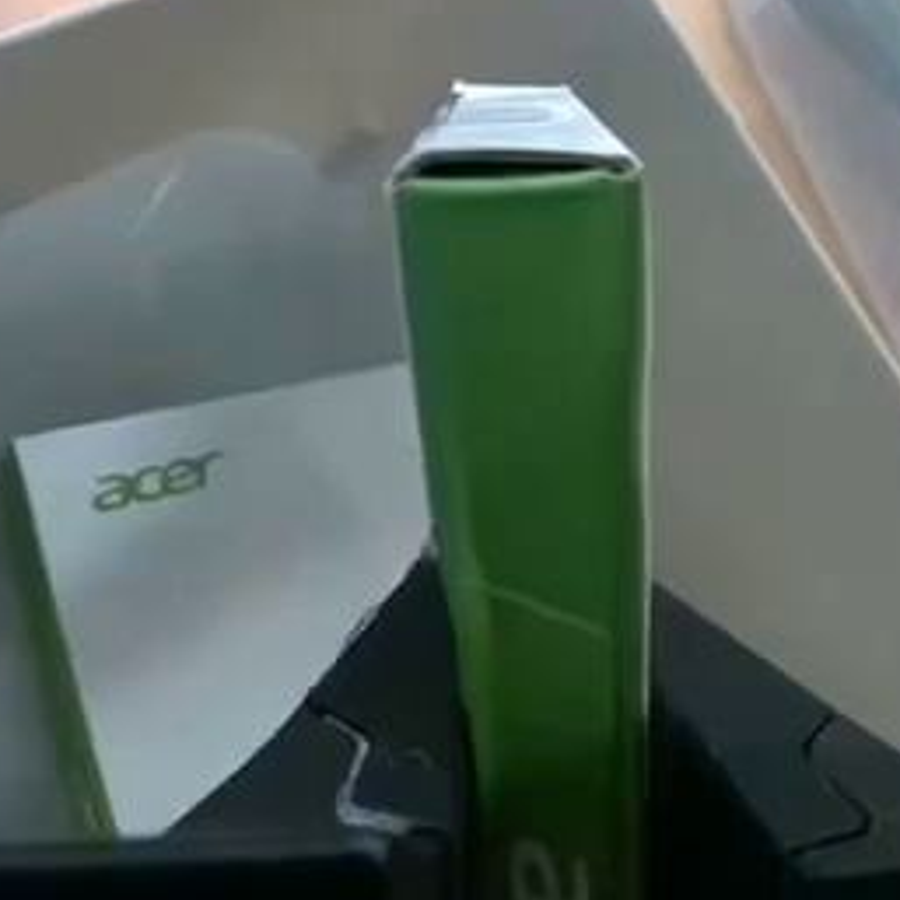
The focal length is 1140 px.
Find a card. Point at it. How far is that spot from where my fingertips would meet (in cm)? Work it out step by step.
Where the fingertips would meet: at (561, 629), depth: about 11.0 cm
Card: at (530, 457), depth: about 6.9 cm
Ahead = object depth - fingertip depth = 6.9 - 11.0 = -4.1 cm
Right of the fingertips: about -0.6 cm
Down from the fingertips: about -1.7 cm
Straight-line distance = sqrt(ahead^2 + right^2 + down^2) = sqrt((-4.1)^2 + (-0.6)^2 + (-1.7)^2) = 4.5 cm
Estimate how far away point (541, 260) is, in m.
0.07
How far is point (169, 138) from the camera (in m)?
0.20
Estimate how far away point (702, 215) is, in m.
0.17
